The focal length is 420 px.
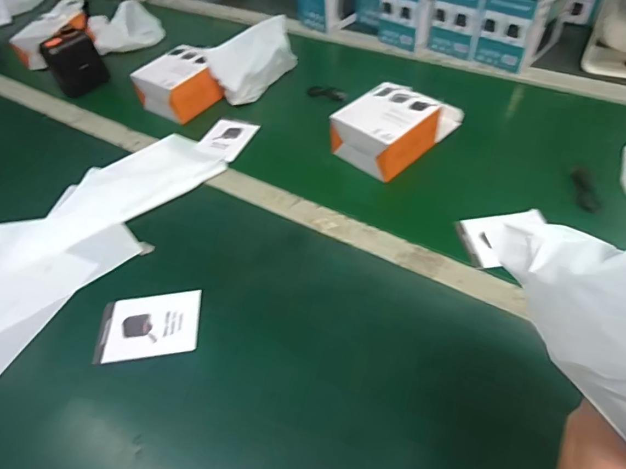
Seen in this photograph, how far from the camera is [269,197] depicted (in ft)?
1.813

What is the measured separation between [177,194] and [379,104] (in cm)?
29.7

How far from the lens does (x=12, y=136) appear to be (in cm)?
115.2

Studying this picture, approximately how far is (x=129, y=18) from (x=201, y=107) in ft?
1.043

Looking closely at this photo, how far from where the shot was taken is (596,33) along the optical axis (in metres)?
0.664

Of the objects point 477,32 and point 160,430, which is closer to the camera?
point 160,430

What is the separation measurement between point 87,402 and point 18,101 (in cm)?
62.1

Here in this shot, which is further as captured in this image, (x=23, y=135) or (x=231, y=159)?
(x=23, y=135)

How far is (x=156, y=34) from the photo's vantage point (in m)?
0.923

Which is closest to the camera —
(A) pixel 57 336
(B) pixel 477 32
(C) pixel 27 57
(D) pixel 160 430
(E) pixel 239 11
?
(D) pixel 160 430

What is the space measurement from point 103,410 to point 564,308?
0.391 meters

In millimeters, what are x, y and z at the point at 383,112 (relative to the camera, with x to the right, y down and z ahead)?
(92, -159, 550)

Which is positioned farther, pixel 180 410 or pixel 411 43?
pixel 411 43

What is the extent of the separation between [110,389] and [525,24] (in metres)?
0.746

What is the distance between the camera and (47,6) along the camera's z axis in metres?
1.110

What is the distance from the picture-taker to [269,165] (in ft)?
2.320

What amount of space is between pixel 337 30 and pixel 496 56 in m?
0.323

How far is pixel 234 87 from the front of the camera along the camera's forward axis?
26.76 inches

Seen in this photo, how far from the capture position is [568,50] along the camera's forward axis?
32.67 inches

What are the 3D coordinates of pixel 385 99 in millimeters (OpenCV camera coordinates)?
(98, -183, 572)

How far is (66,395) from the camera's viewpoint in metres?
0.384

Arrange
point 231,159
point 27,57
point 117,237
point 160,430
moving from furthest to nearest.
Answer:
point 27,57 → point 231,159 → point 117,237 → point 160,430

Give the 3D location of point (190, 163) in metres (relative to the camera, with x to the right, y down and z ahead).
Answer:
(-0.179, -0.104, 0.618)
